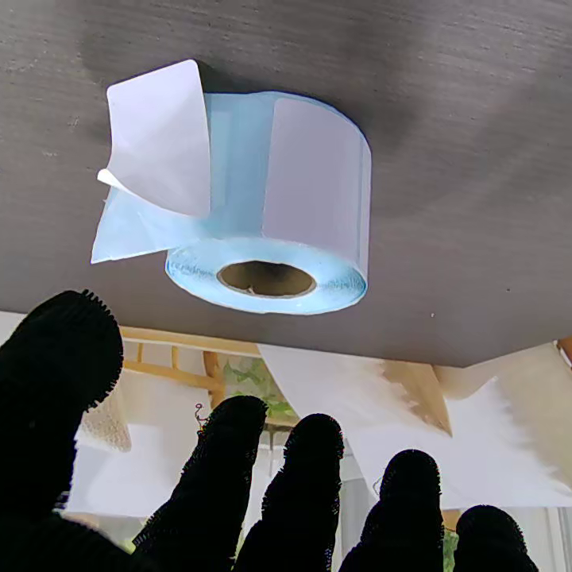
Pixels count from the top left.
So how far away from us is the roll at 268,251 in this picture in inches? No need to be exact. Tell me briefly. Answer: Looks like 6 in.
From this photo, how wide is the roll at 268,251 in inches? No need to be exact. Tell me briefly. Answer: Somewhere near 4 in.
